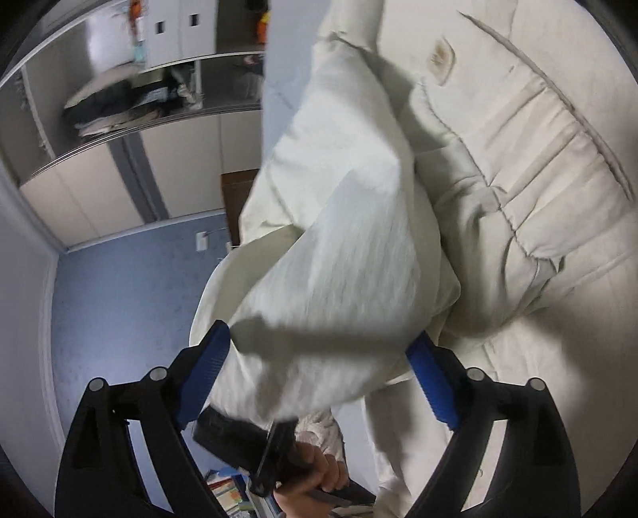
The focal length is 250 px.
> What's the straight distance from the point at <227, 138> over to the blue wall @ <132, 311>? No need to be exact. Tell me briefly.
Just about 142 cm.
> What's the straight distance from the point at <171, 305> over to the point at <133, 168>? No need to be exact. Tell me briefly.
Just about 101 cm.
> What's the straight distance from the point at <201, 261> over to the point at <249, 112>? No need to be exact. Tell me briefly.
Just about 112 cm.
